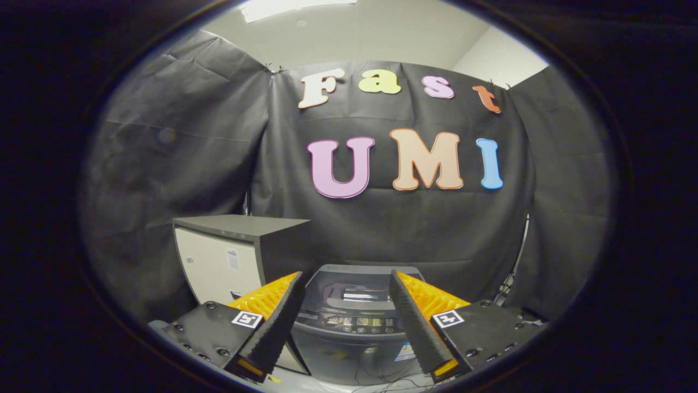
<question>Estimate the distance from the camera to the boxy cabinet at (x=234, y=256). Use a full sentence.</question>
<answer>The depth of the boxy cabinet at (x=234, y=256) is 29.8 cm.</answer>
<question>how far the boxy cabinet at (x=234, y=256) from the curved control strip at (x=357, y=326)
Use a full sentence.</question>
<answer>The 3D distance between the boxy cabinet at (x=234, y=256) and the curved control strip at (x=357, y=326) comes to 31.7 cm.</answer>
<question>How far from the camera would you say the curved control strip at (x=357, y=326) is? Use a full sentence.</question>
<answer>The z-distance from the camera to the curved control strip at (x=357, y=326) is 30.6 cm.</answer>
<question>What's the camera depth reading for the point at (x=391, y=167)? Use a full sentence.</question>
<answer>In camera coordinates, the point at (x=391, y=167) has a depth of 70.4 cm.</answer>
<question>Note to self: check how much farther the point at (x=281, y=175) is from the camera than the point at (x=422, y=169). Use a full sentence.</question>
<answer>The depth gap between the point at (x=422, y=169) and the farther point at (x=281, y=175) is 10.7 cm.</answer>
